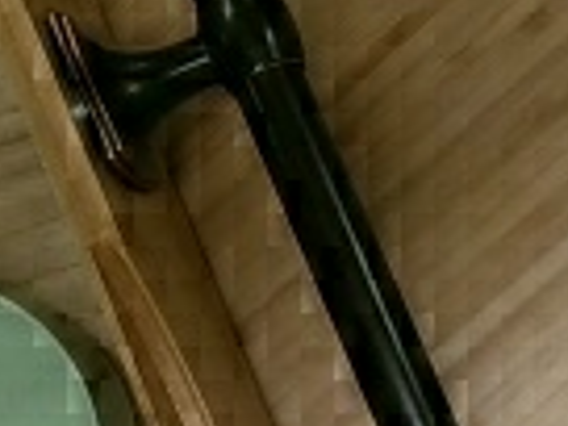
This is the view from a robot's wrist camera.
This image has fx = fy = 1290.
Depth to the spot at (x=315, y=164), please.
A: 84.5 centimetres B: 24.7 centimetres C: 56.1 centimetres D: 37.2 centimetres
D
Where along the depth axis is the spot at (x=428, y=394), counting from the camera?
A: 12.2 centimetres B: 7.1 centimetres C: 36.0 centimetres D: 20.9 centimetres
C
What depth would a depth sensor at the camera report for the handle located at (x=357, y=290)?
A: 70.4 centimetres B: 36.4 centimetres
B
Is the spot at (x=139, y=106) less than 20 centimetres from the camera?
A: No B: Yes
A
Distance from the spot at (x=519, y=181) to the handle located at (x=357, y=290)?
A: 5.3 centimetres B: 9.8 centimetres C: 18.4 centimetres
B
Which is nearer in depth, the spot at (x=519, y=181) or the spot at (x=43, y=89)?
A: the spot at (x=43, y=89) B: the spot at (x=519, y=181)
A
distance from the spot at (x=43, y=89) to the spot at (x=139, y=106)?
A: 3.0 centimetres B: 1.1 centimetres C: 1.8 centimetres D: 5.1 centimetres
A
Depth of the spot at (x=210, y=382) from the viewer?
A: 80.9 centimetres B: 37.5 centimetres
B
